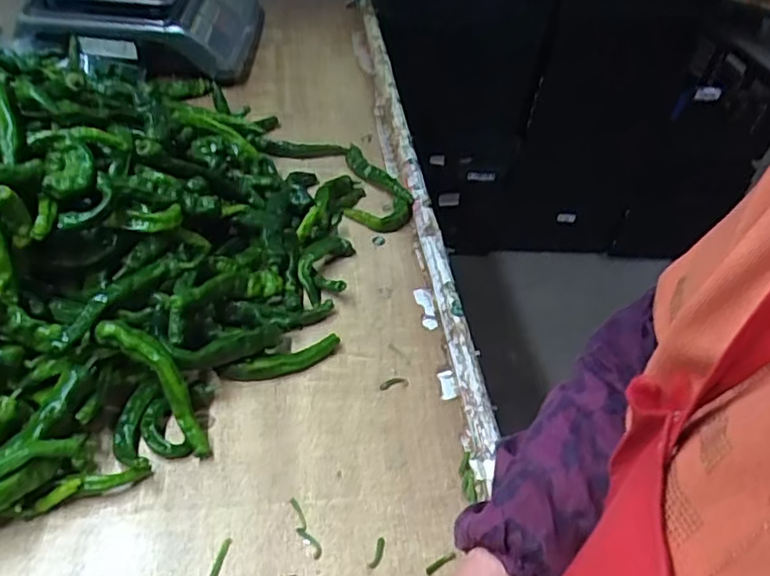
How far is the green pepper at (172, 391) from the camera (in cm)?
54.2
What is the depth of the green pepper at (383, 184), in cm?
84.5
